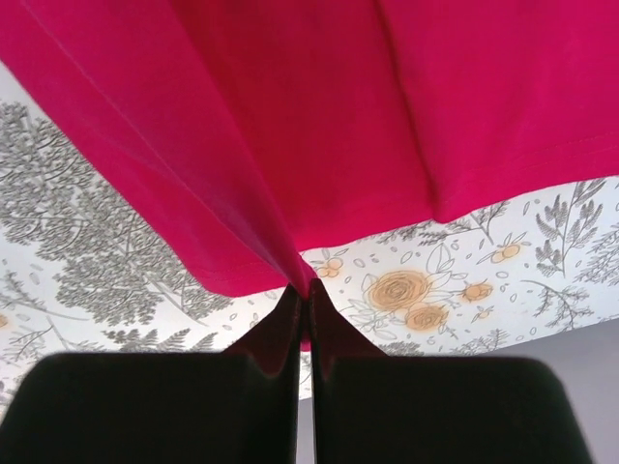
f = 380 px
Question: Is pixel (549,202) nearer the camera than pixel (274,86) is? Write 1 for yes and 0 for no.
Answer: 0

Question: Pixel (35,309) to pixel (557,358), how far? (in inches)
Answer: 15

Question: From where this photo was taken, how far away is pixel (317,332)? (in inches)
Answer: 4

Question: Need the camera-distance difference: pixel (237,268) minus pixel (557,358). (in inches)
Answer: -4

